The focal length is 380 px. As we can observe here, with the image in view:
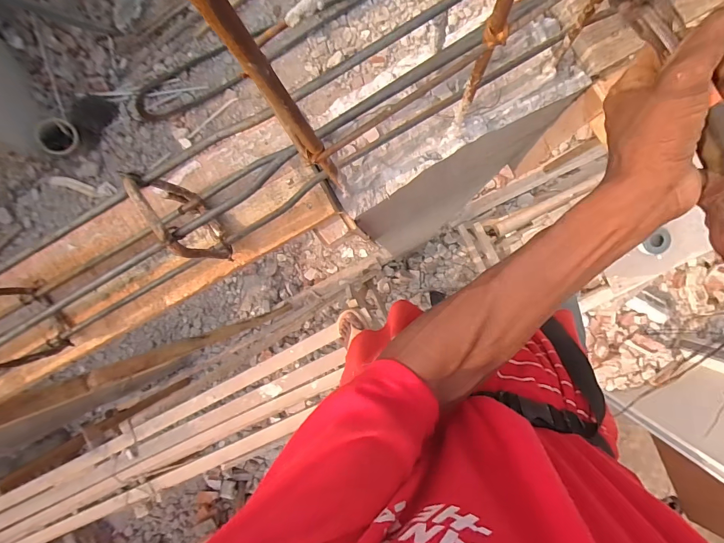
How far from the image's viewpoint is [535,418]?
1.138ft

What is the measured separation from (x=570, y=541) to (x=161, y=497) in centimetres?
166.3

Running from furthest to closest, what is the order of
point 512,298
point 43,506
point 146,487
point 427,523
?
point 43,506 → point 146,487 → point 512,298 → point 427,523

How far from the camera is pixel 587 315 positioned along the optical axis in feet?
7.808

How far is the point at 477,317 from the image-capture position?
289 mm

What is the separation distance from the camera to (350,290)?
146.2cm

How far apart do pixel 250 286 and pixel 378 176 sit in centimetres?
256.8

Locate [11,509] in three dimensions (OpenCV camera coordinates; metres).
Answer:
(-1.442, 0.981, 1.570)

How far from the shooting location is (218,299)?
9.134 feet

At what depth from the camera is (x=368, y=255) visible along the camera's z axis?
2.781 m

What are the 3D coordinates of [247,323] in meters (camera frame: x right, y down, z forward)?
(-0.602, 0.274, 2.000)

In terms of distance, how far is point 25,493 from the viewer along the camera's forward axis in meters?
1.550

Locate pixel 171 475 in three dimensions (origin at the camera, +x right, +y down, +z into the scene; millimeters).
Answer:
(-714, 767, 1432)

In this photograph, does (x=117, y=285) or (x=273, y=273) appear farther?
(x=273, y=273)

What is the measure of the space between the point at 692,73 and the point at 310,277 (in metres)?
2.628

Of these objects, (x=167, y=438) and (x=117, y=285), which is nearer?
(x=117, y=285)

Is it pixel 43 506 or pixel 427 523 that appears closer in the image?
pixel 427 523

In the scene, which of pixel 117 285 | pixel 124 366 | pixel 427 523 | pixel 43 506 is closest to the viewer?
pixel 427 523

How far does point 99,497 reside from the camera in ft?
4.946

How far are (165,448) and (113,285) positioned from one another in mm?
1338

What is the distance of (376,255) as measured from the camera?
2.733 metres

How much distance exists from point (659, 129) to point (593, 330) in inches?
99.75

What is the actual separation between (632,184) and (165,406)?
5.771 feet
